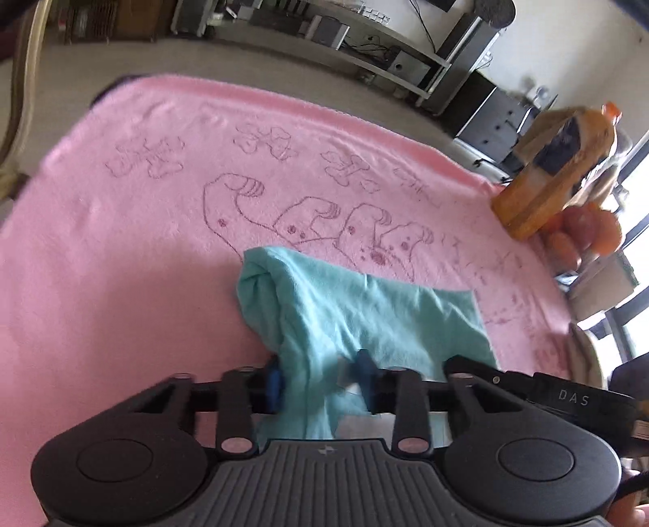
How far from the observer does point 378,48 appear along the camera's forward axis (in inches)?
65.81

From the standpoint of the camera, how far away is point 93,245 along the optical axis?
146 mm

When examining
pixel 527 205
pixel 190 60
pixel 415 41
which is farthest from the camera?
pixel 415 41

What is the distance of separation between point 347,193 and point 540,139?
155.8cm

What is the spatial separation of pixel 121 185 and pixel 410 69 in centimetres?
225.5

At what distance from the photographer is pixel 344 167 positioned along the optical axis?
30.0 centimetres

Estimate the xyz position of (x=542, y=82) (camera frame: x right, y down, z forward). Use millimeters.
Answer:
(1947, -1850, 1730)

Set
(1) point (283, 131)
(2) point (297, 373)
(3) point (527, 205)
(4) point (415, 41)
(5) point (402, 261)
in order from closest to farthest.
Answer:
(2) point (297, 373) → (5) point (402, 261) → (1) point (283, 131) → (3) point (527, 205) → (4) point (415, 41)

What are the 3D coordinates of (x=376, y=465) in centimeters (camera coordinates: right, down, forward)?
(1.0, 3.7, 5.4)

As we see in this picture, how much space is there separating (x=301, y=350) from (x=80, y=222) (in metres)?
0.169

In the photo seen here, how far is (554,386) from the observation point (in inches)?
5.67

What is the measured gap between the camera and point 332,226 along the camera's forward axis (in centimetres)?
24.1

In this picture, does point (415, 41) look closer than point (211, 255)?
No

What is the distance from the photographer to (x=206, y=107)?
0.267 metres

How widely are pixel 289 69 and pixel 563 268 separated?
1.817 m

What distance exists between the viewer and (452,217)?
0.348m

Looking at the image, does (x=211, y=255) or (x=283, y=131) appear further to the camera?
(x=283, y=131)

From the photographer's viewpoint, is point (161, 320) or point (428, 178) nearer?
point (161, 320)

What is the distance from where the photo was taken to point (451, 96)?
6.116 feet

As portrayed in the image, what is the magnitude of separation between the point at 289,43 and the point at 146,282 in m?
2.169

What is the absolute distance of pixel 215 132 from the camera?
0.250m

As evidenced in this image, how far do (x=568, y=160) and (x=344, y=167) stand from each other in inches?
13.04

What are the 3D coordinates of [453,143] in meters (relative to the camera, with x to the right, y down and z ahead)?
(0.940, -1.064, 1.934)
